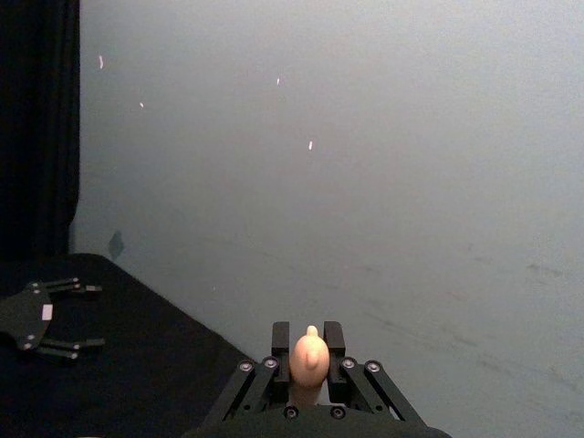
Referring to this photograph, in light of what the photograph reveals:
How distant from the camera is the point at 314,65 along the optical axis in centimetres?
50.0

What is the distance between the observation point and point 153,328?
618 mm

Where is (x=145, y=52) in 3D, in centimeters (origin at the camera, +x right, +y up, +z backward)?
(-29.4, 33.9, -72.4)

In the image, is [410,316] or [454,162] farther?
[410,316]

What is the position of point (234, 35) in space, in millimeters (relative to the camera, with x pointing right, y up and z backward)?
(-90, 301, -583)

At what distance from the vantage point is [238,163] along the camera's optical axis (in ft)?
1.944

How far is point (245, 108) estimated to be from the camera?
1.895ft

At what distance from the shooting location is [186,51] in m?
0.653

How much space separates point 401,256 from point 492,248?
100 mm

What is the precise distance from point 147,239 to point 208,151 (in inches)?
10.24

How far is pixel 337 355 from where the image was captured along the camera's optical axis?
14.5cm

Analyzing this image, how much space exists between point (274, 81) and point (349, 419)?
1.702ft

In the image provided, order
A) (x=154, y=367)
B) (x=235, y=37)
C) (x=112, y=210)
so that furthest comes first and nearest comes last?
(x=112, y=210) → (x=235, y=37) → (x=154, y=367)

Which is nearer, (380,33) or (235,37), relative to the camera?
(380,33)

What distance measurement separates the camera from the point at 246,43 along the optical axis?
569 mm

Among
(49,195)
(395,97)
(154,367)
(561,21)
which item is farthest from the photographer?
(49,195)

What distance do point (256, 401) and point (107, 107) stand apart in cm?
87.9

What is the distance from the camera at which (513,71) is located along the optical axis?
363 mm

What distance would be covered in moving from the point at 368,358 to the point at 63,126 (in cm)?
88.3

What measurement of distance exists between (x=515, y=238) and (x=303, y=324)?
30.3 cm

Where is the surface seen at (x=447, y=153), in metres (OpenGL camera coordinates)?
(0.178, 0.074, -0.404)

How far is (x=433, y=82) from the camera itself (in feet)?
1.341

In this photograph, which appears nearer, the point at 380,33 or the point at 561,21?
the point at 561,21
